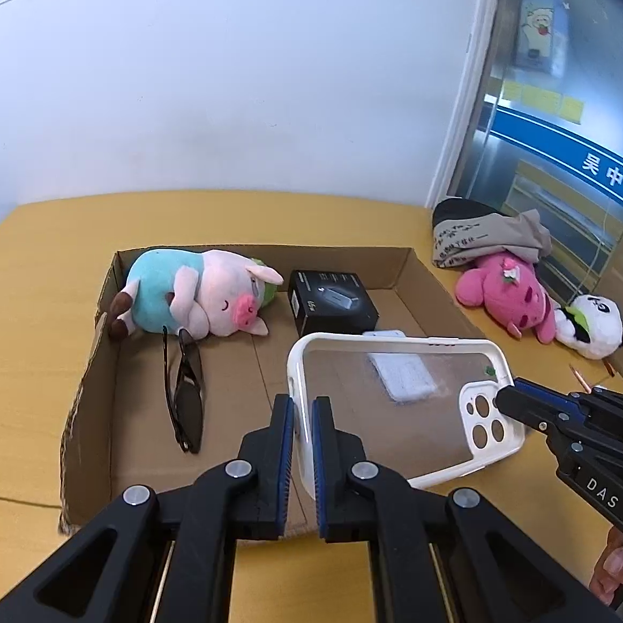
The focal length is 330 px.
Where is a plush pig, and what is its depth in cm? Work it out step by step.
Location: (206, 292)
Edge pixels: (195, 253), (196, 339)
Span in pixels = √((196 - 195)² + (339 - 253)²) = 86 px
Real span ≈ 9.9 cm
Depth = focal length · real span / span in pixels = 330 · 9.9 / 86 = 38.0 cm
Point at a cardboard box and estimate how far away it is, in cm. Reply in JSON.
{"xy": [117, 440], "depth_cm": 26.7}
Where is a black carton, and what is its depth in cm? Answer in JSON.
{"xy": [328, 302], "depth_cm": 41.9}
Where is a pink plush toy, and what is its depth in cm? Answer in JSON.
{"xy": [503, 283], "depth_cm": 51.3}
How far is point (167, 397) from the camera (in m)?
0.31
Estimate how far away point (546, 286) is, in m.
0.75
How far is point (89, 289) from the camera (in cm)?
42.6
